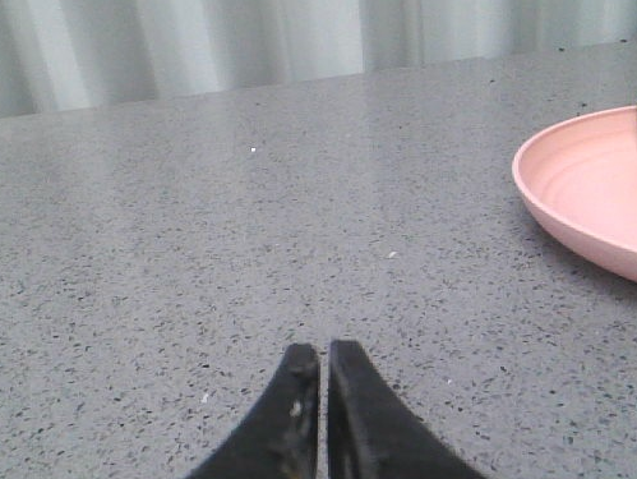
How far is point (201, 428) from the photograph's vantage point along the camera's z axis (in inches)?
8.50

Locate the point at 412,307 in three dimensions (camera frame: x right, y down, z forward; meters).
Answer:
(0.040, 0.029, 0.267)

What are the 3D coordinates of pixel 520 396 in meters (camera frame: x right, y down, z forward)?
(0.068, 0.053, 0.214)

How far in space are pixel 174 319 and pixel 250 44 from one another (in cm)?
45.9

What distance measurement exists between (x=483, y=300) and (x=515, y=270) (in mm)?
29

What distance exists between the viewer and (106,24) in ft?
2.132

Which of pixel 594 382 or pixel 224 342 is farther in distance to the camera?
pixel 224 342

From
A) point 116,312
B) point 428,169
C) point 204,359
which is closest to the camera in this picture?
point 204,359

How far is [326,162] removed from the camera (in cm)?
43.6

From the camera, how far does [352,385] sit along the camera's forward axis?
9.3 centimetres

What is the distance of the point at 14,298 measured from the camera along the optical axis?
0.310 meters

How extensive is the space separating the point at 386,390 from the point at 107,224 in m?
0.319

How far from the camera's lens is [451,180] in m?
0.386

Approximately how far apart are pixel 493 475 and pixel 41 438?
5.94 inches

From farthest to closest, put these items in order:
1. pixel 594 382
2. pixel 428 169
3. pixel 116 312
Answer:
pixel 428 169 → pixel 116 312 → pixel 594 382

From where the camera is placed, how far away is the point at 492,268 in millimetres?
288

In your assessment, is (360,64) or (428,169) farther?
(360,64)

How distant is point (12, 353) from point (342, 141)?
0.282m

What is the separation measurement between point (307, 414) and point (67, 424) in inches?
6.68

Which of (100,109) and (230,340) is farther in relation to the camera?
(100,109)

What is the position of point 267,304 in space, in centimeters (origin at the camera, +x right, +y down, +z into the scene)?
(-2.3, 2.9, 28.1)

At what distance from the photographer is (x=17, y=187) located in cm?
45.4

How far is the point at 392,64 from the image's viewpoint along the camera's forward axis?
0.683 m
